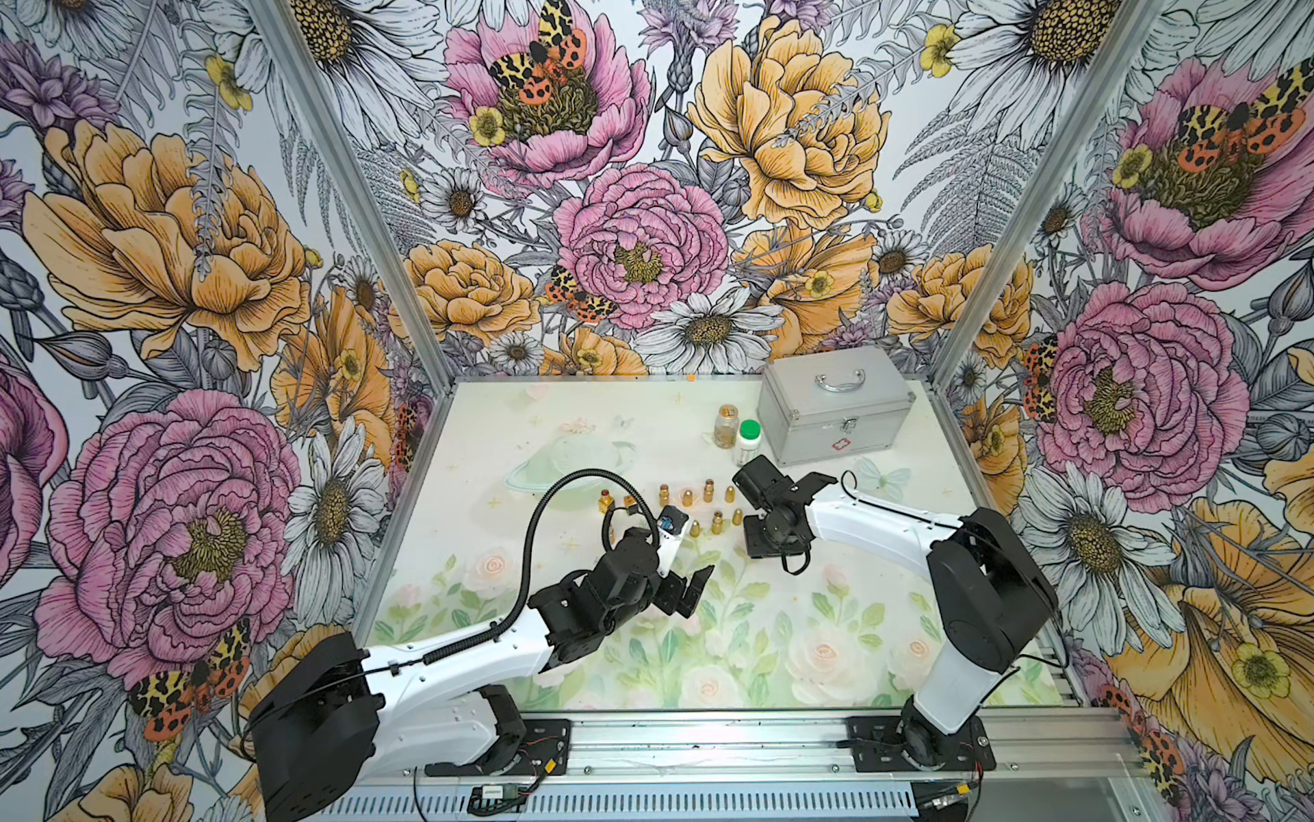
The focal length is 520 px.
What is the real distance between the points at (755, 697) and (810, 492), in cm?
36.4
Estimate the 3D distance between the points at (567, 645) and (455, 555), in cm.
46.8
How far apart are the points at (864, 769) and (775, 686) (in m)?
0.156
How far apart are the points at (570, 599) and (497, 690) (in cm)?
19.0
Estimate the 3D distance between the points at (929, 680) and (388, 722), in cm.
57.9
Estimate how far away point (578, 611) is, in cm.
61.1
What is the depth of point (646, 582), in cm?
61.6
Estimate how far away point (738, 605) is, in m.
0.898
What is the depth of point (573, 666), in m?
0.832
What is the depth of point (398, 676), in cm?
45.6
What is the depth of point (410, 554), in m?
0.953
